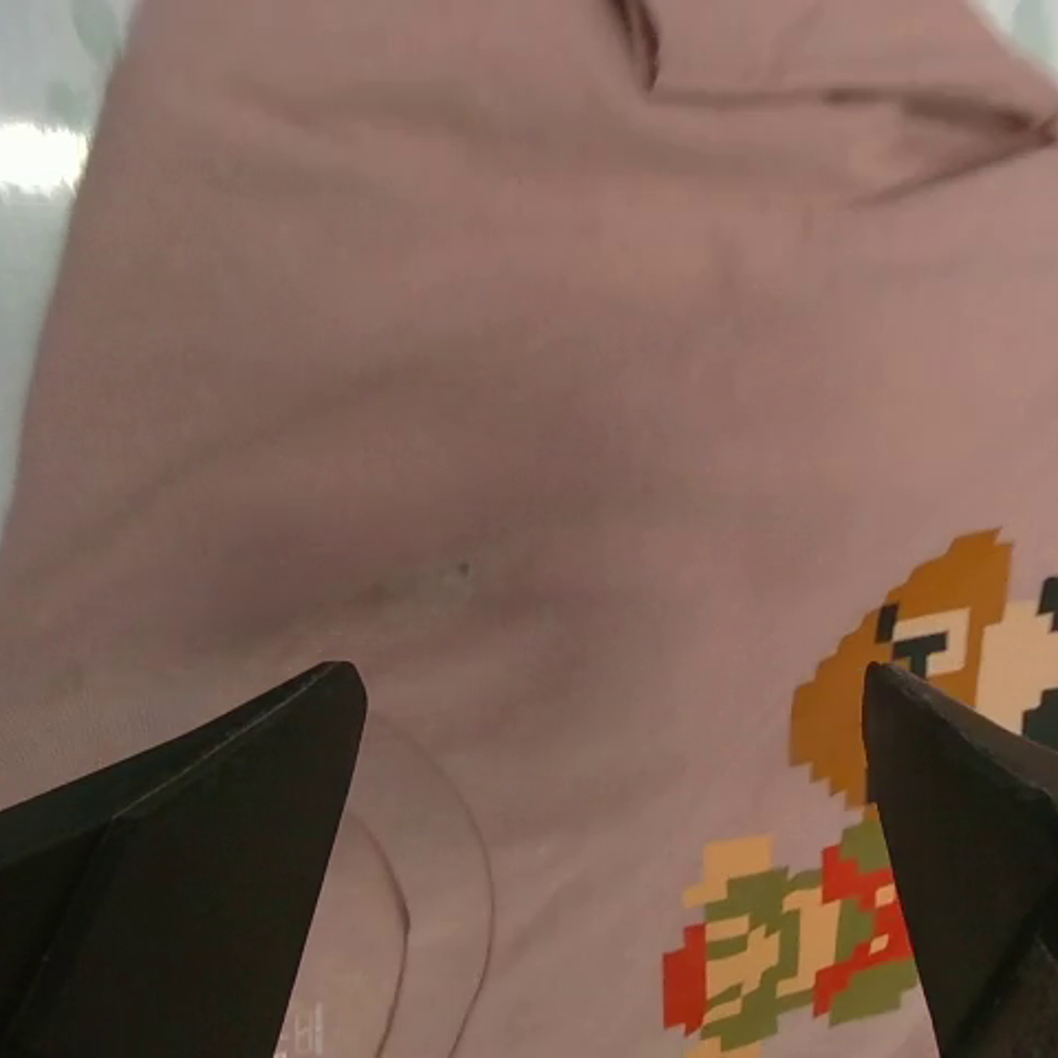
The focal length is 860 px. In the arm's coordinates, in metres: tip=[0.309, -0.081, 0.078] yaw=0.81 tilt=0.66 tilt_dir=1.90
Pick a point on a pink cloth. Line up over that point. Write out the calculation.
Pink cloth: at (752, 329)
Spot straight below the gripper: (520, 564)
Offset right in the image ≈ 0.061 m
Offset up in the image ≈ 0.057 m
Image right, in the arm's axes = (cos(yaw), sin(yaw)) = (cos(0.81), sin(0.81)) = (0.689, 0.724)
Image up, in the arm's axes = (-sin(yaw), cos(yaw)) = (-0.724, 0.689)
Move = offset right × image right + offset up × image up = 0.061 × (0.689, 0.724) + 0.057 × (-0.724, 0.689) = (0.001, 0.083) m
Goal = tip + move = (0.309, -0.081) + (0.001, 0.083) = (0.310, 0.002) m
Length of the move = √(0.001² + 0.083²) = 0.083 m
Lined up to begin with (within 0.02 m)? 0.083 ≥ 0.02, so no
